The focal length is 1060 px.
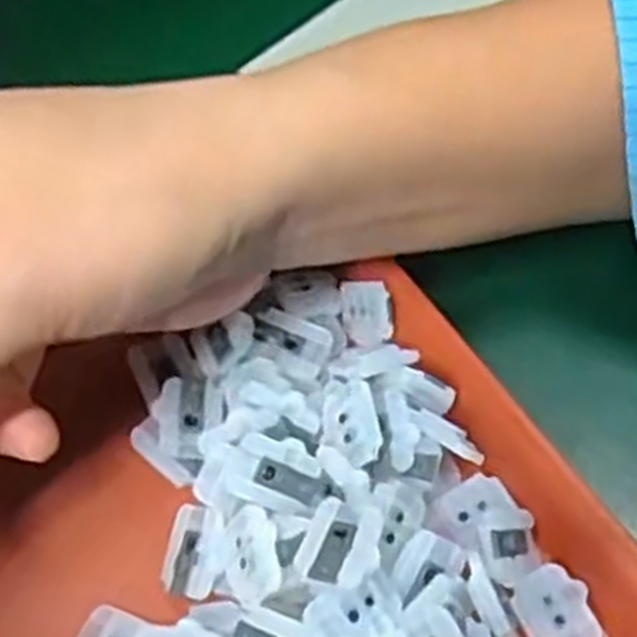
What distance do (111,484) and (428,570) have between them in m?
0.086

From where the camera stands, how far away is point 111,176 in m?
0.205

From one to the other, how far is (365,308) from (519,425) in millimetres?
52

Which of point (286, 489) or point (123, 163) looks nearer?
point (123, 163)

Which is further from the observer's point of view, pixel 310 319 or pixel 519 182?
pixel 310 319

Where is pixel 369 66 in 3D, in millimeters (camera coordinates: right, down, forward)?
(11, -55, 234)

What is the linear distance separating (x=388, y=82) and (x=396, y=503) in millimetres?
95

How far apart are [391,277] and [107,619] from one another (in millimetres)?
111

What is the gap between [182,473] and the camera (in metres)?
0.267

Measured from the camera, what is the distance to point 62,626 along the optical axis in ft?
0.873

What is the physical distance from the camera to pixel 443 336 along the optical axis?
0.270m

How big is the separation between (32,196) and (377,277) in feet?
0.348

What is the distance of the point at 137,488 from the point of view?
27.6 cm

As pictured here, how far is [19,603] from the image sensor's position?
0.265 meters

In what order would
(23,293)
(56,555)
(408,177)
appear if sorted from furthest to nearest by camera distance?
1. (56,555)
2. (408,177)
3. (23,293)

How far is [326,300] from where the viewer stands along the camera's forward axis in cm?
28.6

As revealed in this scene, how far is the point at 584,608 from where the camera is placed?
0.797ft

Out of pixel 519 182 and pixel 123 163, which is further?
pixel 519 182

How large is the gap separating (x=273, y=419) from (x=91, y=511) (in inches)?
2.16

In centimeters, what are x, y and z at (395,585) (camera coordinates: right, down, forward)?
(1.7, 6.1, 24.0)

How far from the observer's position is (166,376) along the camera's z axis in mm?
280

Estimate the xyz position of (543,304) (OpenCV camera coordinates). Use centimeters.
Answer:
(6.3, -0.4, 29.5)

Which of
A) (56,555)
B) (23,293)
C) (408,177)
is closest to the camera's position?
(23,293)
